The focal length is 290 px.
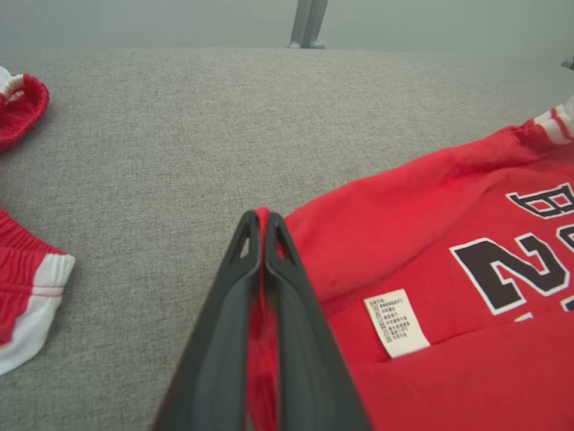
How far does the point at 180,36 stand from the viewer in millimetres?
483

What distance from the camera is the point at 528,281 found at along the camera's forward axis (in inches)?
7.08

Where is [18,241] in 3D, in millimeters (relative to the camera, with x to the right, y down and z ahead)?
(-120, 12, 115)

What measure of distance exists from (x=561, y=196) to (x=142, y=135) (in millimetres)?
308

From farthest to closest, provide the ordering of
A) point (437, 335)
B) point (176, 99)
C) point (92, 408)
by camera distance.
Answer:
point (176, 99) > point (437, 335) > point (92, 408)

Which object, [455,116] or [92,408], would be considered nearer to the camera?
[92,408]

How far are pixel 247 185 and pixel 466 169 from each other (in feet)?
0.521

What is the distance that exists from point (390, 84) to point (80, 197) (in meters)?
0.283

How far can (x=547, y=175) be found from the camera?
0.247 meters

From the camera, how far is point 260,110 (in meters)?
0.223

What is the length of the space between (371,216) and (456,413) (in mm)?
99

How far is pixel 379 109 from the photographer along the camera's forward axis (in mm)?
256

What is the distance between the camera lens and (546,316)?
0.550 feet

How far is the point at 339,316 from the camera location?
0.145m

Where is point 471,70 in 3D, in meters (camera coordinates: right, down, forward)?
(0.215, -0.170, 0.353)

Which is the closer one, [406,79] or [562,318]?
[562,318]

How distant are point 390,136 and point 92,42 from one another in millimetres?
488

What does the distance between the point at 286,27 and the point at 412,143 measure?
476 millimetres

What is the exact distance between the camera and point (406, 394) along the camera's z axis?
0.422ft

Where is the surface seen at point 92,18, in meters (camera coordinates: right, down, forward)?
(-0.298, -0.304, 0.396)

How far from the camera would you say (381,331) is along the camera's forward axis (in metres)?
0.144

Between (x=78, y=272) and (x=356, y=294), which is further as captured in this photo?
(x=356, y=294)

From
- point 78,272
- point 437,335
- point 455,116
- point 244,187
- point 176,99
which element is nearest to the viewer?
point 78,272
